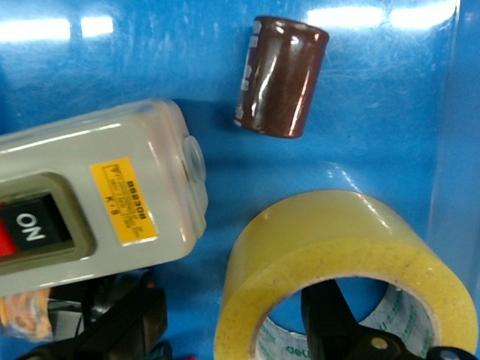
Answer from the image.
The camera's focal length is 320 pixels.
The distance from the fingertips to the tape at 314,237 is seven centimetres.
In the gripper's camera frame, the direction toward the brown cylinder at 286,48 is up.
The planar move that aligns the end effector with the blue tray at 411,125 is nine centimetres right and nine centimetres up.
